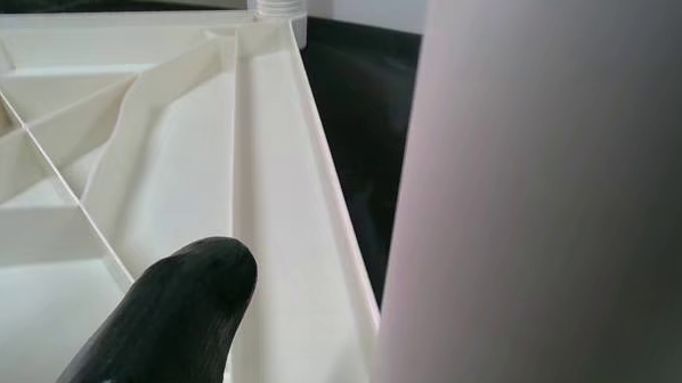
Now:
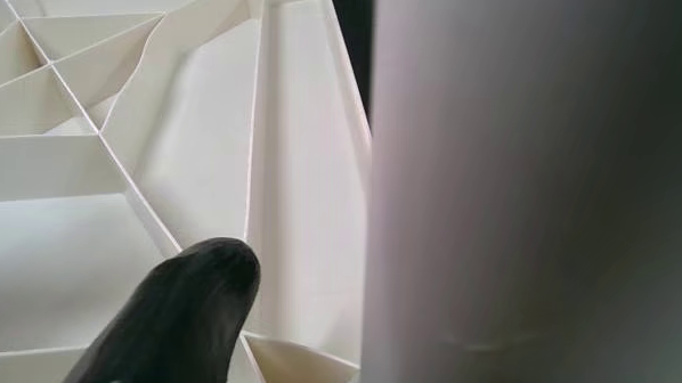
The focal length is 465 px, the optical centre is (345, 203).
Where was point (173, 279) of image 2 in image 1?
on the gripper
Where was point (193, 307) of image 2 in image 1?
on the gripper
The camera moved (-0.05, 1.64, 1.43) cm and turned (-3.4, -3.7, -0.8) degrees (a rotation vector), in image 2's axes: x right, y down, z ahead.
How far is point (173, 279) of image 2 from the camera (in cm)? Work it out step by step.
Match in image 1: it moves with the camera, so can't triangulate
Depth by eye ≈ 7.6 cm
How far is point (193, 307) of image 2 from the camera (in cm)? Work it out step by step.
Match in image 1: it moves with the camera, so can't triangulate
Depth by eye ≈ 7.1 cm
